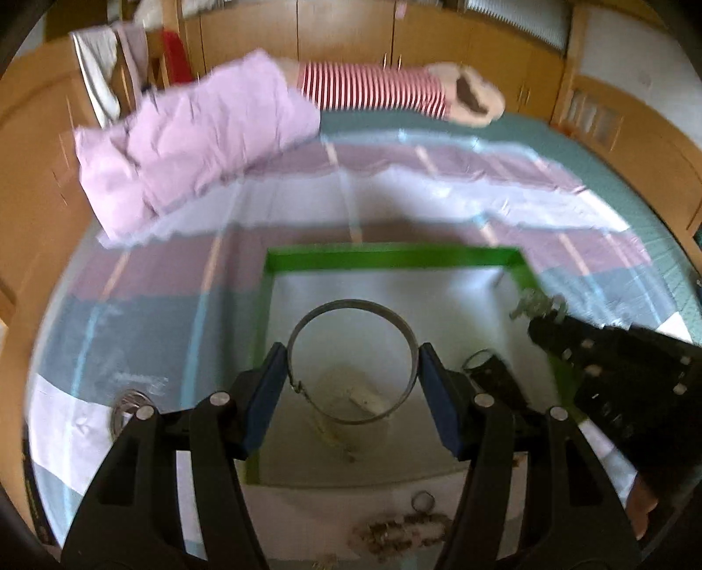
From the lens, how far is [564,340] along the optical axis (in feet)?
0.366

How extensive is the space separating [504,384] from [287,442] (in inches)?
8.04

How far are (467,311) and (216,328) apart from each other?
0.936 feet

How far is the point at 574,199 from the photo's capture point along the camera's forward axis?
1.638 ft

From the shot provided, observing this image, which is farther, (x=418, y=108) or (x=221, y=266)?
(x=418, y=108)

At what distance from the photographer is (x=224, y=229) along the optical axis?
37.1 centimetres

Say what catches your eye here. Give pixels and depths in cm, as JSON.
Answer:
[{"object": "green-rimmed tray", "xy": [395, 258], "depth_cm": 26.4}]

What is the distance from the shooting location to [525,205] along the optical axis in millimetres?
447

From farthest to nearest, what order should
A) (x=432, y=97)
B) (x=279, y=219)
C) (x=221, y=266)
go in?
(x=432, y=97)
(x=279, y=219)
(x=221, y=266)

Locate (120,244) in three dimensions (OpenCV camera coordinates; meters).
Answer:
(-0.418, -0.062, 0.355)

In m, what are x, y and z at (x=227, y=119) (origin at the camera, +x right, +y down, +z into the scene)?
(-0.241, -0.311, 0.421)

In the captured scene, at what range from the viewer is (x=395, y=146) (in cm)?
56.8

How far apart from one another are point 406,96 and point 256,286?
2.774ft

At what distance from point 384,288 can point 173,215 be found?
38.8 cm

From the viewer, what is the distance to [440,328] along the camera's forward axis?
27.8 cm

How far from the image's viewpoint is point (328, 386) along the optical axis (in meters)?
0.238

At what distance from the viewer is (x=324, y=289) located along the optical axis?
290mm

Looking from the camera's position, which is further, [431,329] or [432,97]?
[432,97]
